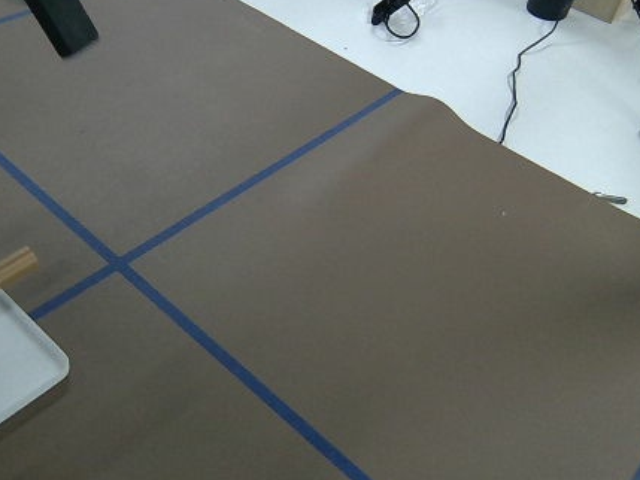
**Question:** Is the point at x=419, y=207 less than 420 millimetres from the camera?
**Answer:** No

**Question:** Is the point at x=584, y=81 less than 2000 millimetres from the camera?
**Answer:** Yes

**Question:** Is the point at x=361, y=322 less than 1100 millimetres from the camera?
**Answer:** Yes

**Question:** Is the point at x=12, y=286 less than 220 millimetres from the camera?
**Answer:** No

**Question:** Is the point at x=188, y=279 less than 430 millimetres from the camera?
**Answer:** No

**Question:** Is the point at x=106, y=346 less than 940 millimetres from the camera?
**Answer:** Yes

